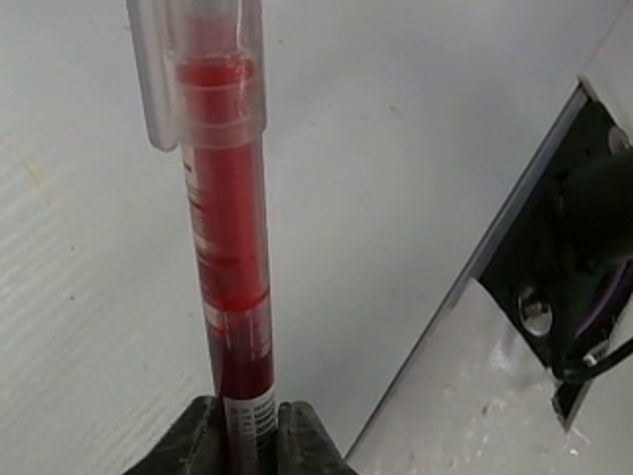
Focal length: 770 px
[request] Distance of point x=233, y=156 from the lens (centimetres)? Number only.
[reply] 9.8
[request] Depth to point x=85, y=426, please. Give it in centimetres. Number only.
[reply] 26.5
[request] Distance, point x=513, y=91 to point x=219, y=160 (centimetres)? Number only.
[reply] 42.6
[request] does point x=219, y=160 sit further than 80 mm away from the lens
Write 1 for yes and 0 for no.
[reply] 1
